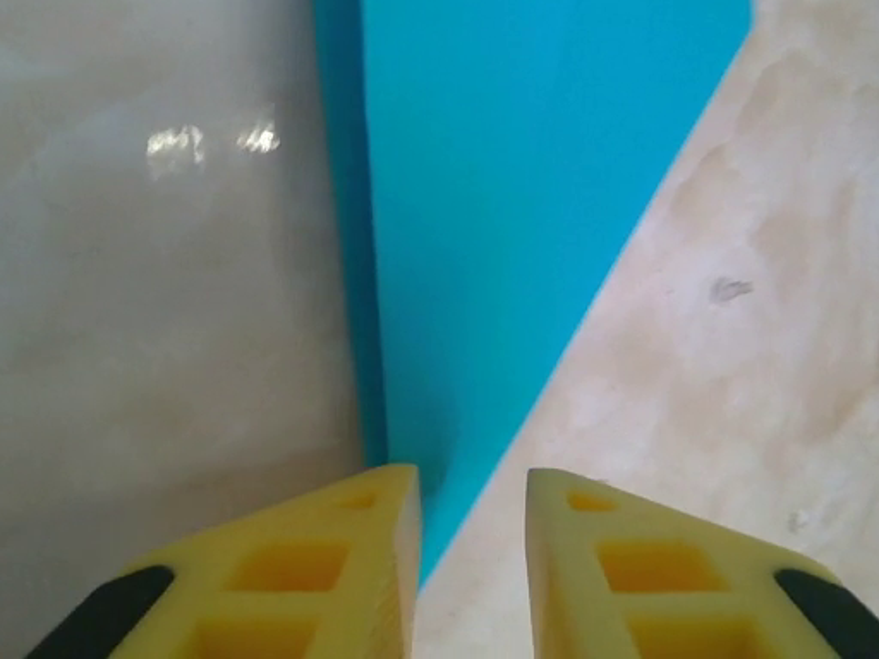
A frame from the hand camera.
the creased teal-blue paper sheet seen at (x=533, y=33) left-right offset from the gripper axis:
0.4 inches to the right.
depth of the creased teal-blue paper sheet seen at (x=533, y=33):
4.3 inches.
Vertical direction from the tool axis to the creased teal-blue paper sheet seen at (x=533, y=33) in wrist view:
Up.
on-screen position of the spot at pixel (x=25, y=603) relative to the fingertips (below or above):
Below.
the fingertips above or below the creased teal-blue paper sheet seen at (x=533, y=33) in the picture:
Below.
